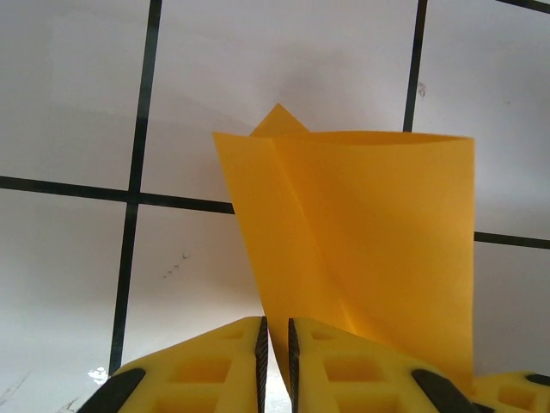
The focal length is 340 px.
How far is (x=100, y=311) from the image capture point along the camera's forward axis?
0.386ft

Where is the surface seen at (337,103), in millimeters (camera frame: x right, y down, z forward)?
(24, -40, 129)

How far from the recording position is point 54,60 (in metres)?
0.112

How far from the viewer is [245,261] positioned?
12.5 centimetres

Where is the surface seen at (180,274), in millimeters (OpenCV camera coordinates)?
(-34, 24, 122)

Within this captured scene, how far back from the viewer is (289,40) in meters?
0.125

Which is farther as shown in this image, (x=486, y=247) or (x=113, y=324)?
(x=486, y=247)

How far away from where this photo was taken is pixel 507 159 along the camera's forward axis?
0.143 metres

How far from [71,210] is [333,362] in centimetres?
9.8

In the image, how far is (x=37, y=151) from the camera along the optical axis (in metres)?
0.112

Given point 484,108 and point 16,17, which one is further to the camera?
point 484,108

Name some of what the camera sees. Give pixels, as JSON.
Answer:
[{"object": "paper", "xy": [369, 241]}]

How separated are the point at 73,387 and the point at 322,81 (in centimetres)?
14.2

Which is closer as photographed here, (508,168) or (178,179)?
(178,179)

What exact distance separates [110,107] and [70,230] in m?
0.044

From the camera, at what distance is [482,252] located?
14.3 cm

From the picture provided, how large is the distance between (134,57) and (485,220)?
0.152 metres

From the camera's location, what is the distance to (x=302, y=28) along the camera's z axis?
0.126 metres
